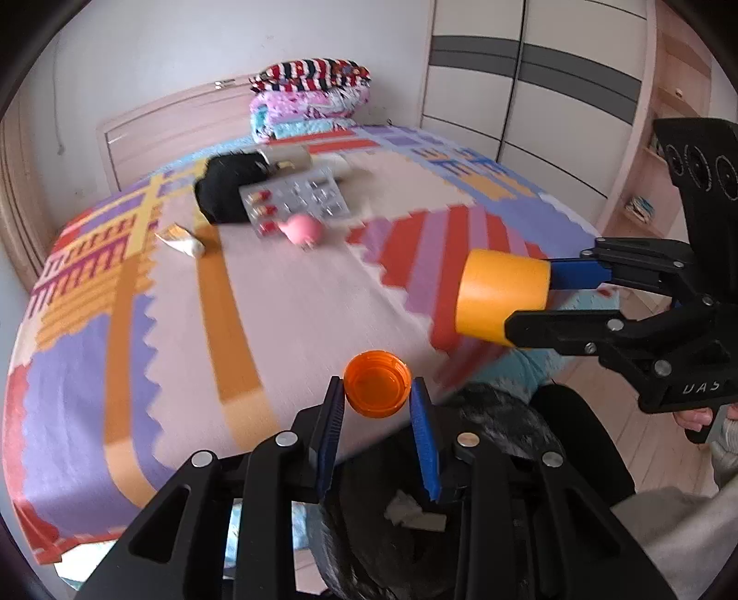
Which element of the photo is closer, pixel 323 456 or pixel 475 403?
pixel 323 456

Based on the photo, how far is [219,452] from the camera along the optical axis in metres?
0.11

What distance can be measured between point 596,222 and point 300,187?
1.74 meters

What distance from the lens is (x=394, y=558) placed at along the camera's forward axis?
241 millimetres

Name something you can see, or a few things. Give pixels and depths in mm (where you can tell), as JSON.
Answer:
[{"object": "patterned bed", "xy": [286, 296], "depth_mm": 183}, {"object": "wardrobe", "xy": [531, 83]}, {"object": "headboard", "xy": [175, 134], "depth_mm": 1155}]

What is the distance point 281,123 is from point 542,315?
1.62 m

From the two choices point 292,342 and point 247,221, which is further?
point 247,221

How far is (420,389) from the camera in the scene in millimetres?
109

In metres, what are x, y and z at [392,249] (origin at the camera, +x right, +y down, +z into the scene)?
(0.013, -0.053, 0.224)

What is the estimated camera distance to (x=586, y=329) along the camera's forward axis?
0.09 m

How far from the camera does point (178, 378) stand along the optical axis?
5.24 inches

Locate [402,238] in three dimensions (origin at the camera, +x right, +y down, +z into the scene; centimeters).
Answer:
(2.3, -6.7, 23.7)

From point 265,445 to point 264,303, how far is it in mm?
122

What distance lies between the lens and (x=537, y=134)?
128.9cm

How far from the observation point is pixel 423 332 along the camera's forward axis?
172 millimetres

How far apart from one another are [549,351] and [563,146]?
1482 millimetres

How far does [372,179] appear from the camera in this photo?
1.043 ft

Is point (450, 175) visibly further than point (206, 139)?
No
